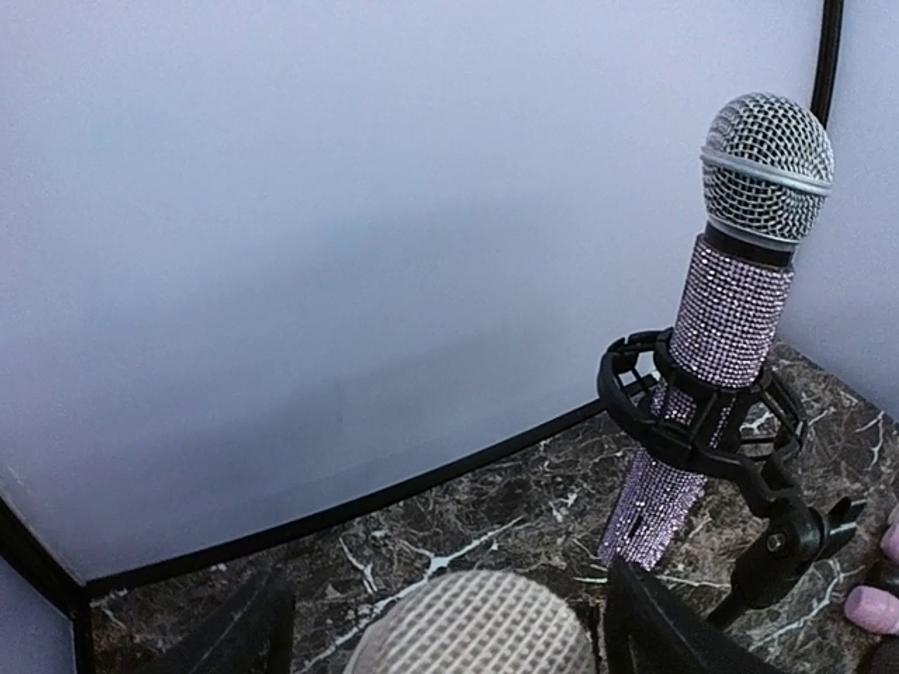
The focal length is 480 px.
Distance from the claw tips to the beige microphone at column 469, row 621 is estimated at 2.3 cm.
The remaining forward travel before the fingers are even with the glittering microphone at column 766, row 153 is 7.2 cm.
The TCP must translate sideways to align with the glittering microphone at column 766, row 153, by 10.1 cm right.
